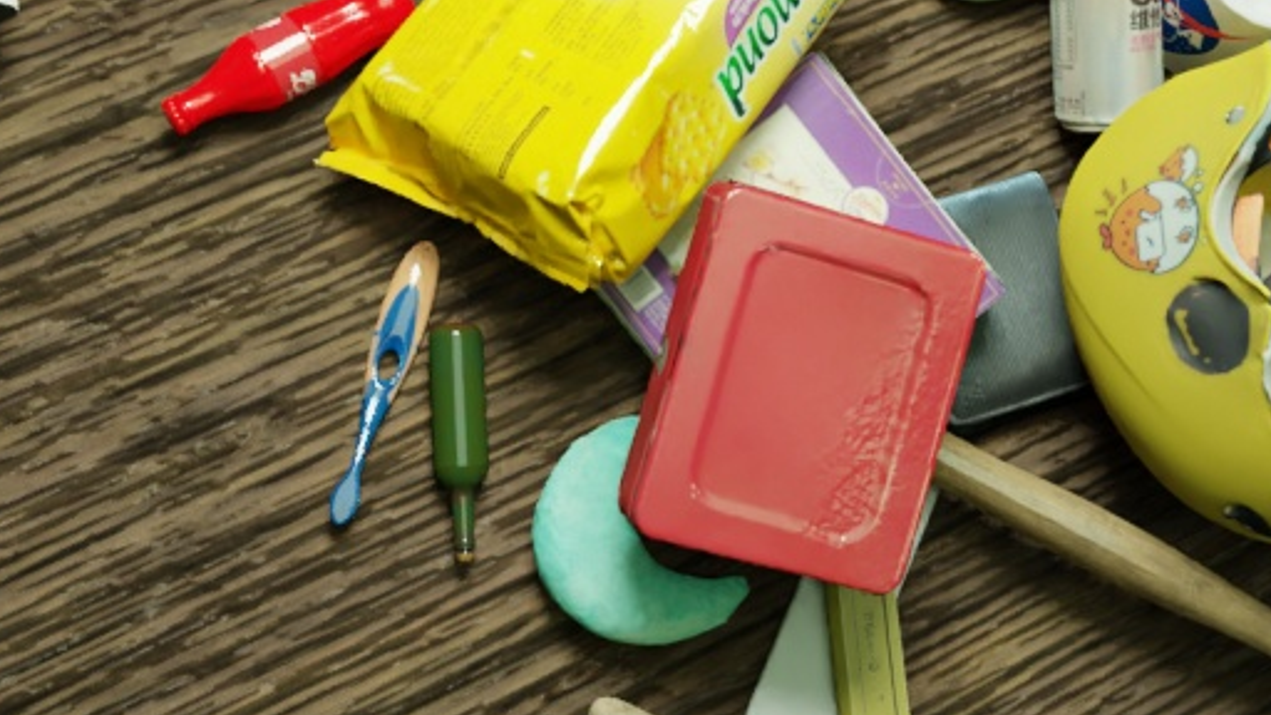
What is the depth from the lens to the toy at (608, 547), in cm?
102.2
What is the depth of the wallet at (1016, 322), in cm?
109.1
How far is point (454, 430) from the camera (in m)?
1.000
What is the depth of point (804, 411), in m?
0.930
